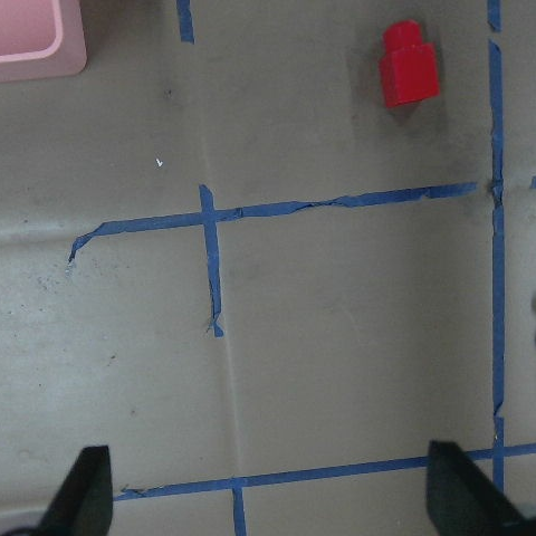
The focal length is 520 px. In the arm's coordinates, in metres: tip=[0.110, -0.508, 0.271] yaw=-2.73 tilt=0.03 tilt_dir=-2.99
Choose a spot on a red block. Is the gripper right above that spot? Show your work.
Red block: pixel (408, 66)
Going straight down, the gripper lands at: (234, 298)
Error right in the image: about 0.126 m
Error up in the image: about 0.174 m
Image right, in the arm's axes = (cos(yaw), sin(yaw)) = (cos(-2.73), sin(-2.73)) = (-0.916, -0.400)
Image up, in the arm's axes = (-sin(yaw), cos(yaw)) = (0.400, -0.916)
Move = error right * image right + error up * image up = 0.126 * (-0.916, -0.400) + 0.174 * (0.400, -0.916) = (-0.046, -0.210) m
Target = tip + move = (0.110, -0.508) + (-0.046, -0.210) = (0.064, -0.718) m
Length of the move = sqrt((-0.046)^2 + (-0.210)^2) = 0.215 m
Lined up (within 0.02 m)? 0.215 >= 0.02, so no
